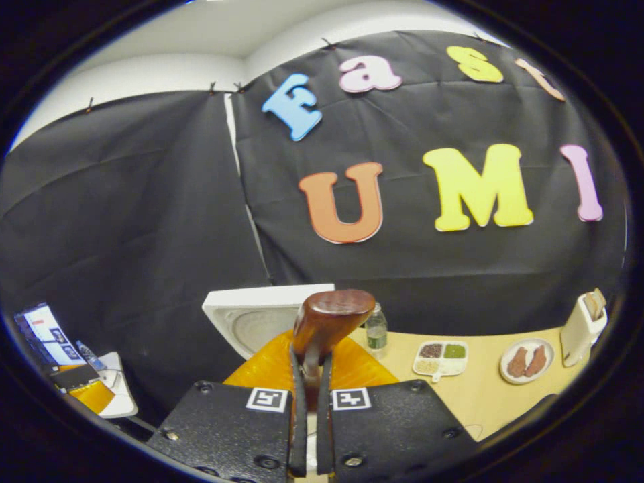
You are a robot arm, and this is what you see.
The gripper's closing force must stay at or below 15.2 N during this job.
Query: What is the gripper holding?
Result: A brown wooden handle
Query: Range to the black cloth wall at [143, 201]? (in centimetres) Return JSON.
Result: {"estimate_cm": 74.9}
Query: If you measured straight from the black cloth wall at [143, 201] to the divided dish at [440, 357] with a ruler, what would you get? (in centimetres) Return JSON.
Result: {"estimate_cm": 137.9}
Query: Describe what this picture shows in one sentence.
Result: A gripper holds a brown wooden handle in front of a table with food dishes and a bottle, with colourful letters on a black cloth backdrop behind.
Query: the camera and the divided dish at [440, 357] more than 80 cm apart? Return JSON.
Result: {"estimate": false}
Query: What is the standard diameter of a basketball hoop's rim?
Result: A standard basketball rim is 18 inches (about 46 cm) in diameter.
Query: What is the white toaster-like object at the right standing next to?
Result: It is standing next to a round plate with brown food on it.
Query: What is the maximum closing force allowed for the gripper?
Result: The maximum closing force allowed is 15.2 N.
